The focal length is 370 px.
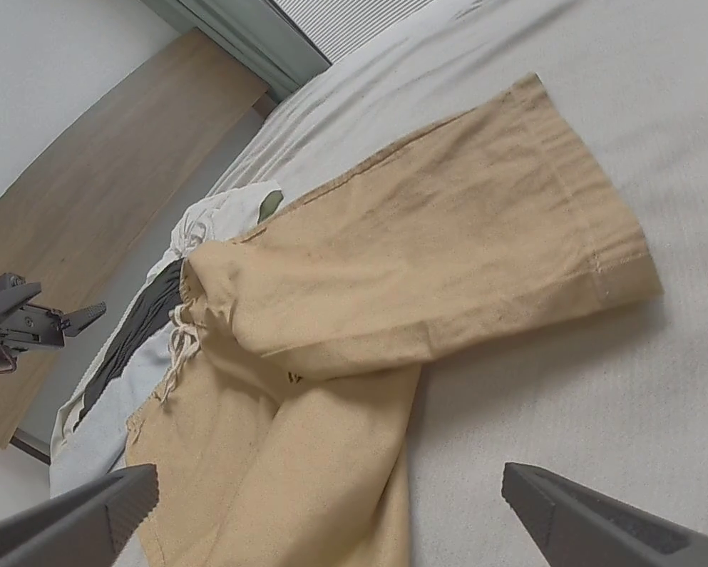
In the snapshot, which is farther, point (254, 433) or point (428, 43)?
point (428, 43)

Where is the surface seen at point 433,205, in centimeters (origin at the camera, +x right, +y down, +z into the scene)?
(5.7, -5.5, 25.8)

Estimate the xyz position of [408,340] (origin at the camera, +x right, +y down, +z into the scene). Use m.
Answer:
(0.022, 0.023, 0.150)

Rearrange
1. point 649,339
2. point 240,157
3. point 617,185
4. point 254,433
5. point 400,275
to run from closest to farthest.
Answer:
point 649,339
point 617,185
point 400,275
point 254,433
point 240,157

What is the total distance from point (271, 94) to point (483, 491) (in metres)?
1.566

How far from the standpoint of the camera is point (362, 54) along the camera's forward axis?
0.925 m

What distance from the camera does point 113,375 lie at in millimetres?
495

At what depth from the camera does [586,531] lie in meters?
0.057

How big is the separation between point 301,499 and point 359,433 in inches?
1.43

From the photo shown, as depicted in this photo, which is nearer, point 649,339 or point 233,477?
point 649,339

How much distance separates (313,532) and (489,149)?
0.255 metres

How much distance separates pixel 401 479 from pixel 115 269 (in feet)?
3.423

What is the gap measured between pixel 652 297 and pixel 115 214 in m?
1.166

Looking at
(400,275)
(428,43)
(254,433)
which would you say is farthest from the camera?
(428,43)

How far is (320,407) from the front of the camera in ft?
0.538

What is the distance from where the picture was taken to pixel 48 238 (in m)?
0.807

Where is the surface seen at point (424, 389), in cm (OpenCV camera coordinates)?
(3.4, 5.0, 17.2)

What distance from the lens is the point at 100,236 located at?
902 mm

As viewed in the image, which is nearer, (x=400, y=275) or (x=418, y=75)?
(x=400, y=275)

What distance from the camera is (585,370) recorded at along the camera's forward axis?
0.123 metres

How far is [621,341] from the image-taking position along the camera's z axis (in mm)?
119

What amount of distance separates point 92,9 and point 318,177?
1346 mm

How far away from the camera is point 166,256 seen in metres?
0.666
